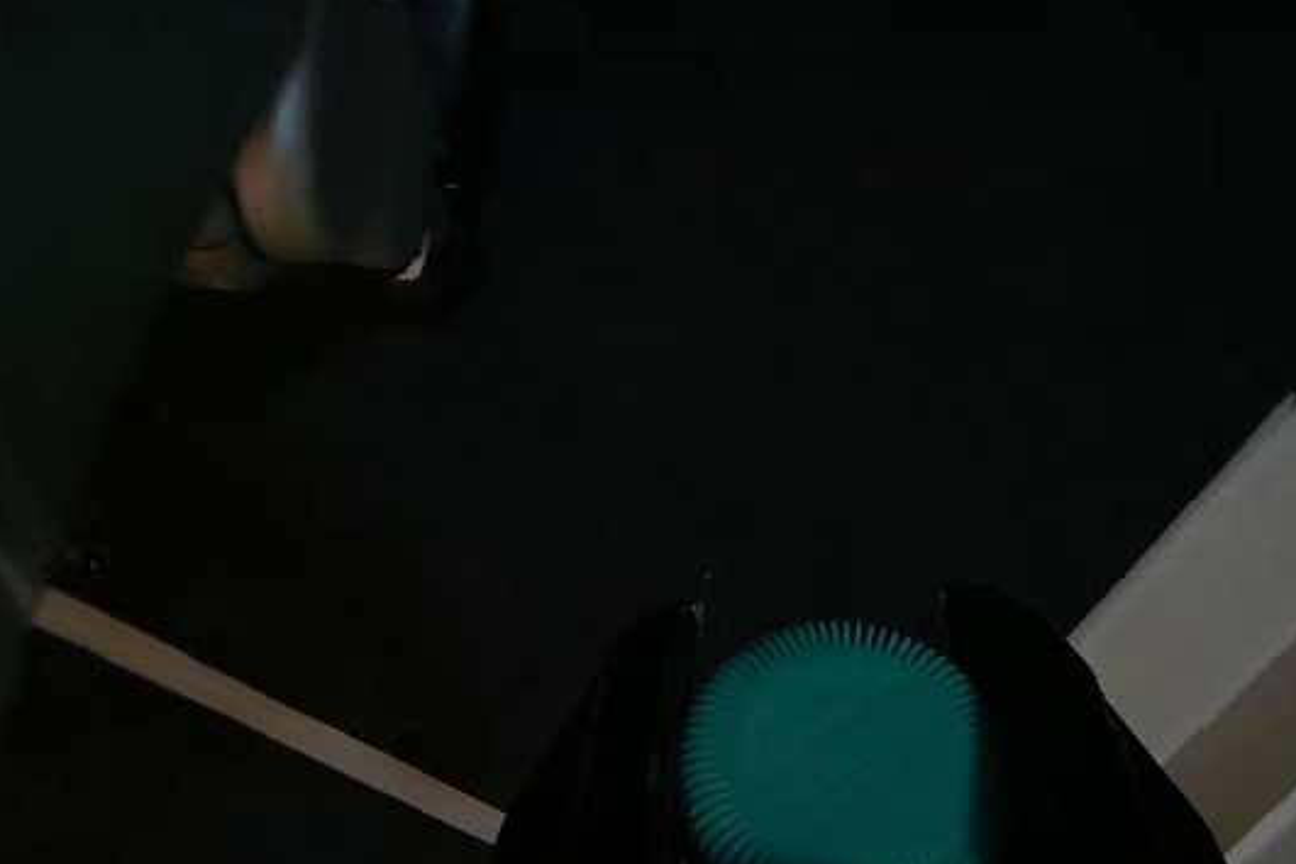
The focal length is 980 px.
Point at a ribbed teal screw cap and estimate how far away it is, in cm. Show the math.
Position in the image: (833, 787)
Edges: (687, 811), (989, 811)
Span in pixels = 989 - 687 = 302 px
Actual span ≈ 2.5 cm
Distance = focal length * actual span / span in pixels = 980 * 2.5 / 302 = 8.1 cm
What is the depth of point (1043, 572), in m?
0.620
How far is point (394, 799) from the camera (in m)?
0.658
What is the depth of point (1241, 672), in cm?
60.6
